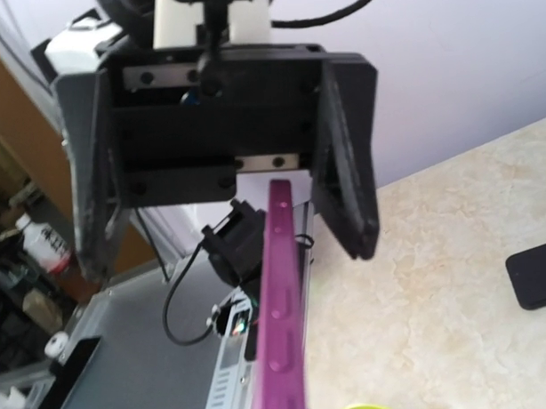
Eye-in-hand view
### need distance the spot at [197, 58] to the spot at [17, 283]
Answer in meters.
3.615 m.

### need distance the spot at [360, 132] to the spot at [128, 2]
Answer in meters.
0.155 m.

### need distance the spot at [46, 4] to the spot at [502, 152]
Answer in meters.
0.705 m.

### Which has the lower depth value, the spot at [433, 147] or the spot at [197, 58]?
The spot at [197, 58].

